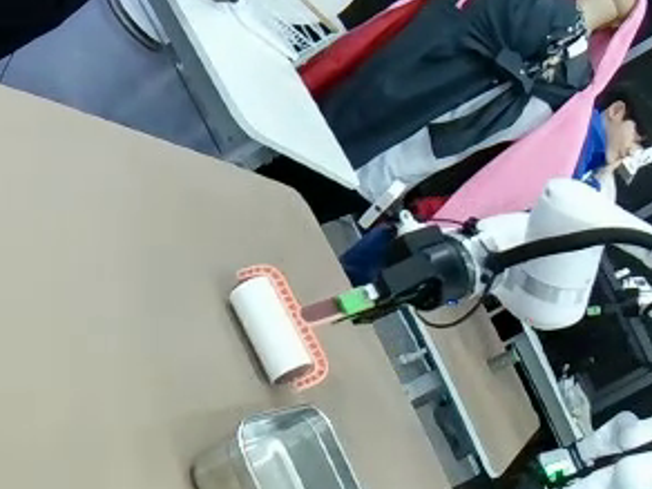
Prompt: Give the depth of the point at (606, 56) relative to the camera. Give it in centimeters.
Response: about 200.7 centimeters

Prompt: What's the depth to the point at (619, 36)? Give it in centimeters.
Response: about 201.5 centimeters

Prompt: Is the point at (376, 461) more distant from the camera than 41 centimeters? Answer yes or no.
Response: yes

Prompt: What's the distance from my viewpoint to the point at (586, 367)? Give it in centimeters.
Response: about 470.4 centimeters

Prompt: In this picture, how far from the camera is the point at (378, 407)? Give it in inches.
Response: about 41.7 inches

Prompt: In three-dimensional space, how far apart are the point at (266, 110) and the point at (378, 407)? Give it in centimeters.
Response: about 62.7 centimeters

